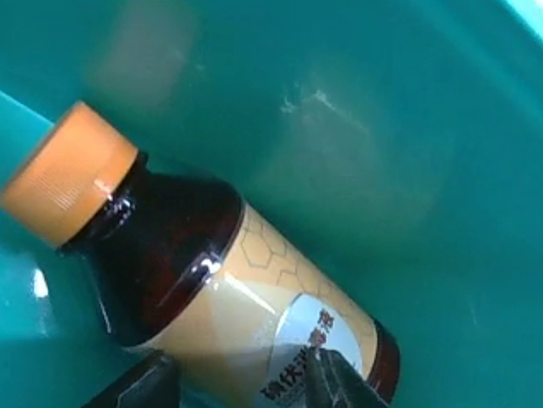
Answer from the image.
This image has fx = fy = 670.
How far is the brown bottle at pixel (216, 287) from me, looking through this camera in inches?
5.3
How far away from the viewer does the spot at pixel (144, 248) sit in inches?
5.2
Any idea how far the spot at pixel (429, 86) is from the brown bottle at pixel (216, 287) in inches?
2.3
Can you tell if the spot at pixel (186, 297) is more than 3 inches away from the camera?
yes
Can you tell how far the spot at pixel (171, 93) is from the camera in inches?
5.3
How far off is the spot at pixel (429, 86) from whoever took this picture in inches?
4.0
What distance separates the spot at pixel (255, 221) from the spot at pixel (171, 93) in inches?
1.2
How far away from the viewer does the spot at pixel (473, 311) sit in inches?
5.7
